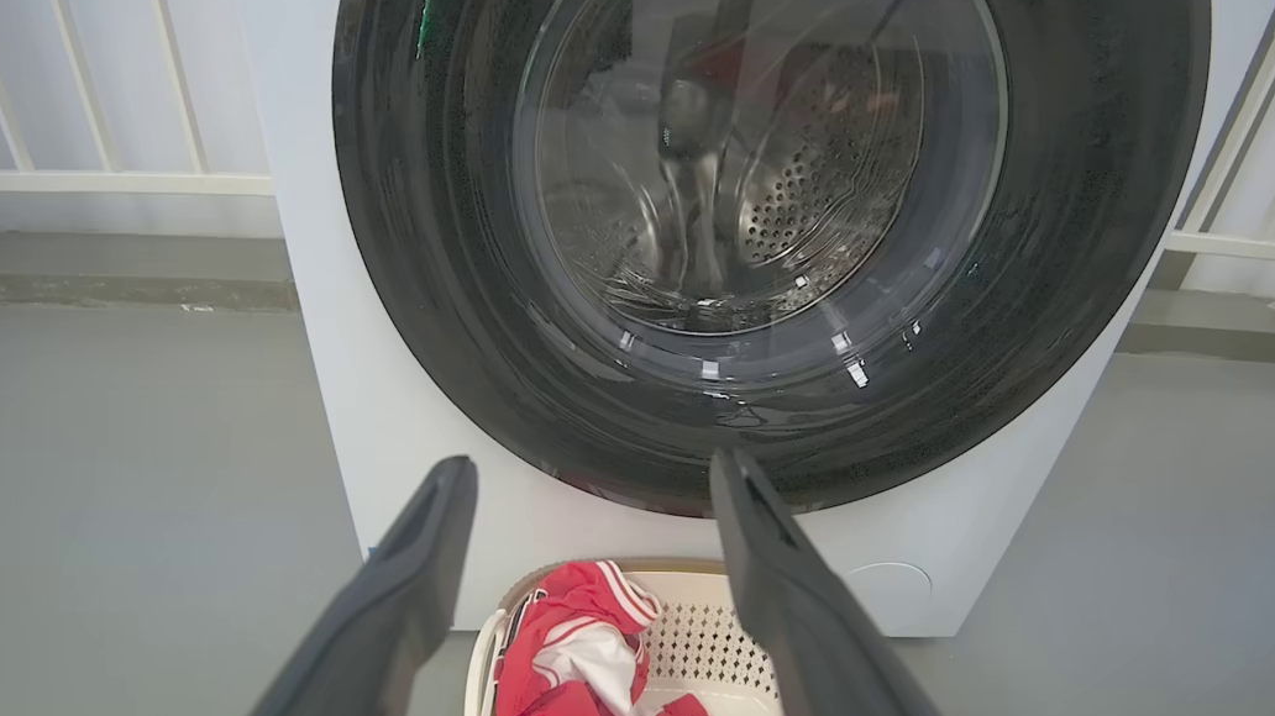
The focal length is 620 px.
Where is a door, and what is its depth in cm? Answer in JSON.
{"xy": [440, 241], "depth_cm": 36.2}
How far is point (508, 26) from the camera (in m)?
0.317
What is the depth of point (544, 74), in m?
0.343
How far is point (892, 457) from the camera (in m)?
0.425
